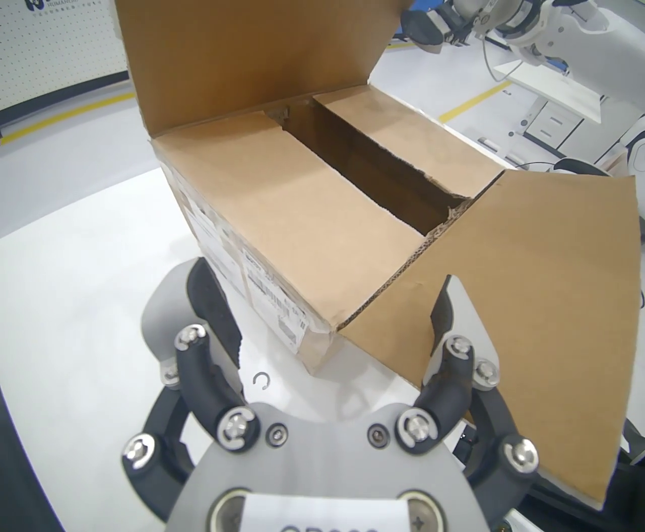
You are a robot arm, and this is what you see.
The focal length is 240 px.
- foreground pick, the spot at (226, 338) vs the white table near (75, 283): the spot at (226, 338)
- the brown corrugated cardboard box near (281, 221) depth estimate: 7.2 in
- the spot at (85, 330) camera range: 10.2 in
- the spot at (191, 38) compared to the spot at (94, 401), nearer: the spot at (191, 38)
